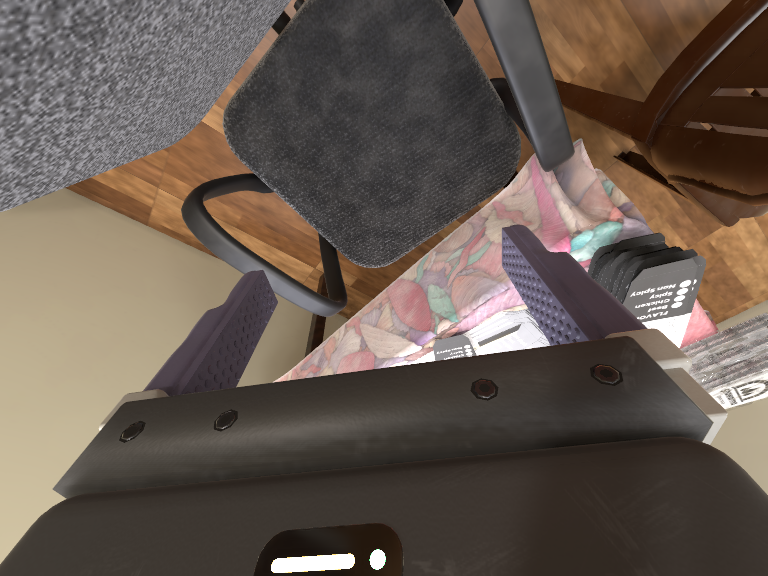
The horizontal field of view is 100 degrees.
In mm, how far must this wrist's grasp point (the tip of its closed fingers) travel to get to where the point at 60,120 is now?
246

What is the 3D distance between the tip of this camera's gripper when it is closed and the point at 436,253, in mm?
480

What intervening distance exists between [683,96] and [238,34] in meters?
0.711

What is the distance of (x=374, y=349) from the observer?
24.32 inches

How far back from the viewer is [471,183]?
2.051 feet

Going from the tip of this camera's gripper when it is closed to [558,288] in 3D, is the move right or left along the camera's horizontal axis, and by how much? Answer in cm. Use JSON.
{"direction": "right", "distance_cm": 5.5}

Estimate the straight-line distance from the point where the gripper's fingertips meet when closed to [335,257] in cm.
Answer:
56.9

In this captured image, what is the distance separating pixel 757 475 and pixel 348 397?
2.171m

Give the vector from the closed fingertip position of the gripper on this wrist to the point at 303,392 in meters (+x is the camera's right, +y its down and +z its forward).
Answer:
(-0.015, 0.031, -0.087)

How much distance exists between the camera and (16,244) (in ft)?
2.925

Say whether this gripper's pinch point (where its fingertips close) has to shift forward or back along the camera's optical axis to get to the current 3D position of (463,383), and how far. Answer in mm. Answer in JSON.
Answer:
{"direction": "back", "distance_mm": 93}

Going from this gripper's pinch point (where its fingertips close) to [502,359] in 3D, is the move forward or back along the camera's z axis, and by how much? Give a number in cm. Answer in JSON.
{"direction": "back", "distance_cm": 9.0}

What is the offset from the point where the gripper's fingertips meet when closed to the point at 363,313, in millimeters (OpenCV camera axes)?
(-45, 68, 576)

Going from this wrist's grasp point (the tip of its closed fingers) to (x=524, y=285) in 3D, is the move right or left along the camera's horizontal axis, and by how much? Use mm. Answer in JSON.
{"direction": "right", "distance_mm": 54}

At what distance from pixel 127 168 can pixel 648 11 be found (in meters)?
1.567

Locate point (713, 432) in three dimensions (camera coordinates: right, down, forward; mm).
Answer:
(63, 28, 62)

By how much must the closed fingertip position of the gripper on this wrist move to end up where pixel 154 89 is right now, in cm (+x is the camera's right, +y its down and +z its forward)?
(-20.1, -16.5, 13.0)

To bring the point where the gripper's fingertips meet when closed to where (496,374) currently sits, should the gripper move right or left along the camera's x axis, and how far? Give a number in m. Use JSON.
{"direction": "right", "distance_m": 0.022}

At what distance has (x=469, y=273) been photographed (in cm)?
51.4

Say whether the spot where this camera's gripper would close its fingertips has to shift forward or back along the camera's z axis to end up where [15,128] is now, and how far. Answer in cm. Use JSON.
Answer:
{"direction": "forward", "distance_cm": 3.6}
